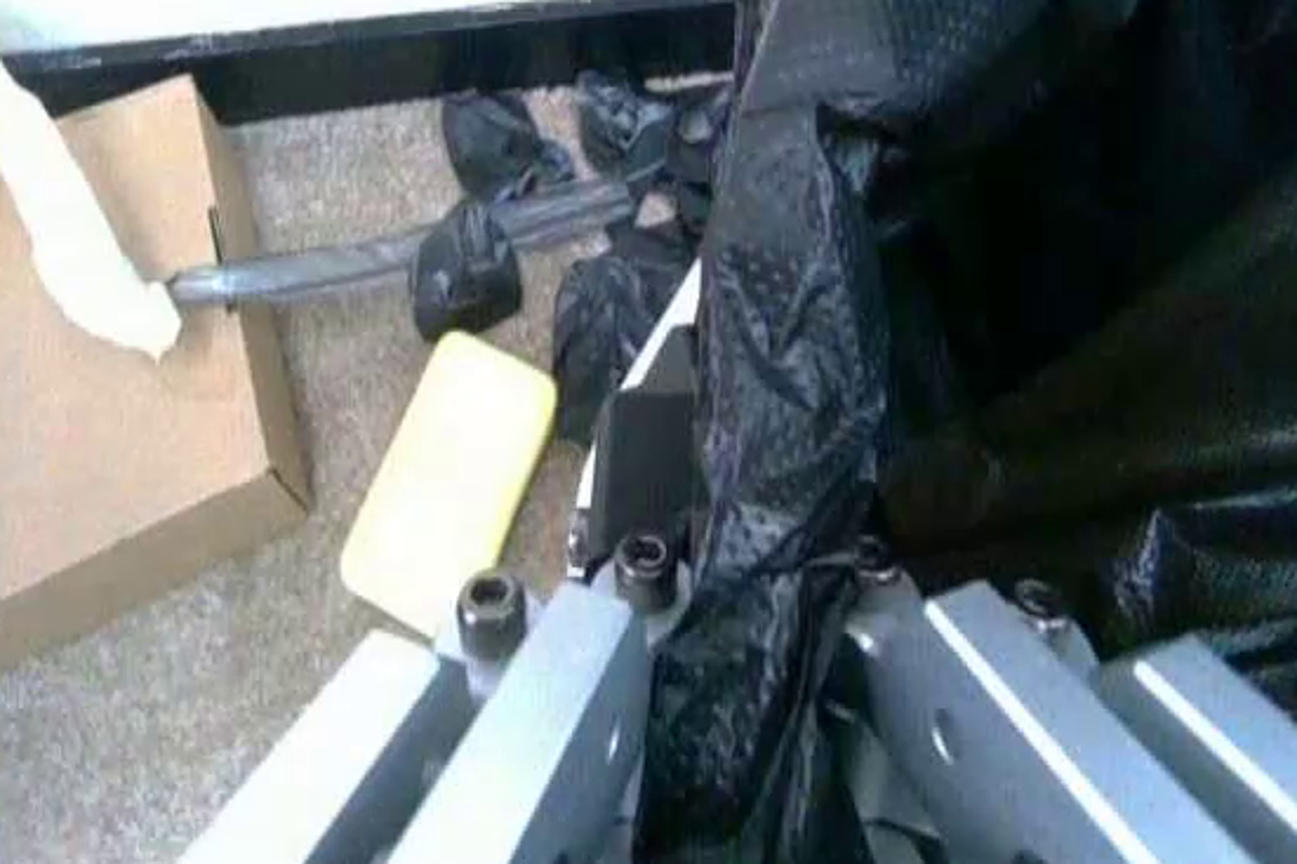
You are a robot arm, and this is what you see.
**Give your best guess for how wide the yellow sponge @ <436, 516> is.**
around 0.068 metres

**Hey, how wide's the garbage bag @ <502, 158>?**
around 0.055 metres

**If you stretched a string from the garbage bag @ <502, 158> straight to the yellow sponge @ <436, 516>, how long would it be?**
around 0.182 metres

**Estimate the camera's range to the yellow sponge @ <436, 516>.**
around 0.372 metres

